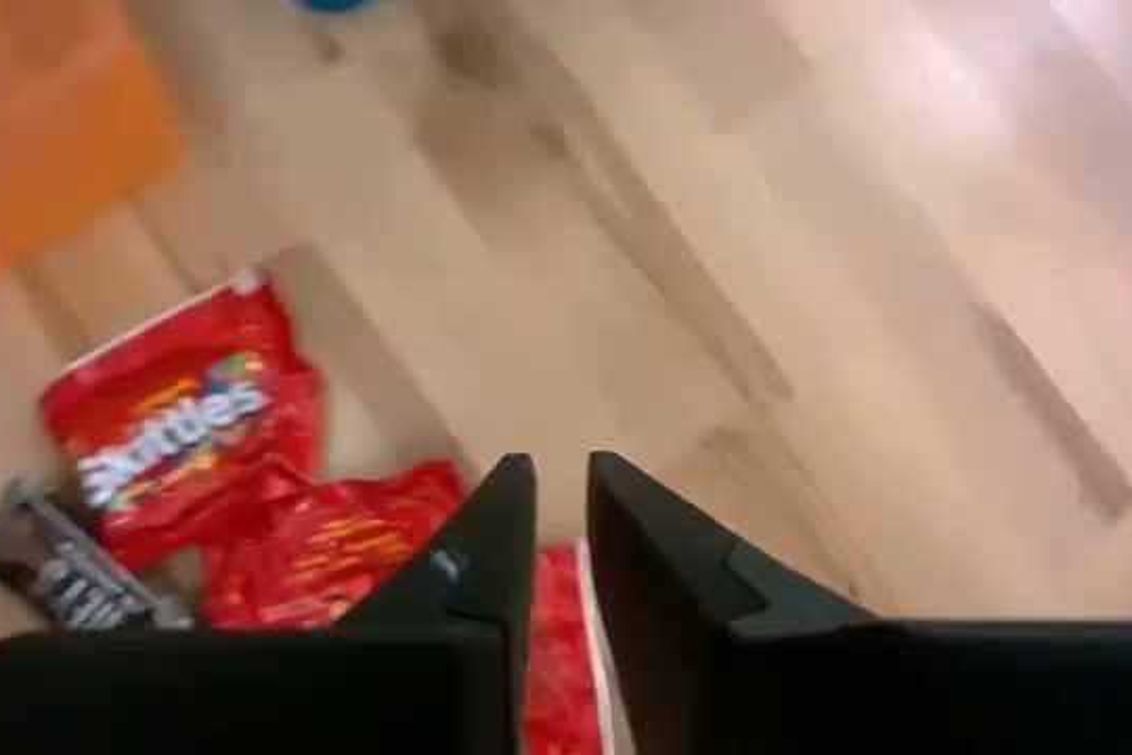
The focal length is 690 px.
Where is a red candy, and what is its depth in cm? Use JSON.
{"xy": [185, 410], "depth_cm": 19.9}
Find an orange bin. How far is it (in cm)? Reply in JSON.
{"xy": [7, 124], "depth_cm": 22.1}
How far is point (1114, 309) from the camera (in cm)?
23.1
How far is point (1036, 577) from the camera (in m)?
0.220
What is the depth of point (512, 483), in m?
0.091
